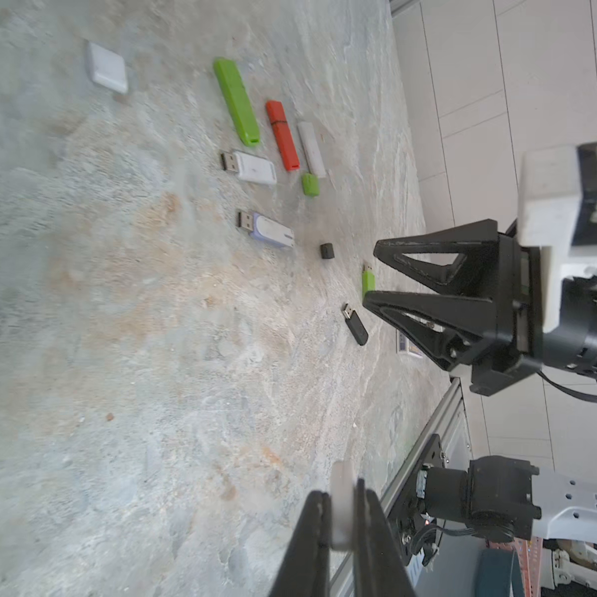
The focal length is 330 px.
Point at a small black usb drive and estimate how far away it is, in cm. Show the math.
Pixel: (354, 324)
Endpoints: (344, 305), (365, 343)
Size in the image = sqrt((365 - 344)**2 + (343 - 305)**2) = 43 px
True size ~ 5.0 cm
Distance from the camera = focal length * true size / size in the image = 330 * 5.0 / 43 = 38.4 cm
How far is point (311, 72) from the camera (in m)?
0.363
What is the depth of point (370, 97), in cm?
49.6
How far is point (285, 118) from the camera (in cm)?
30.5
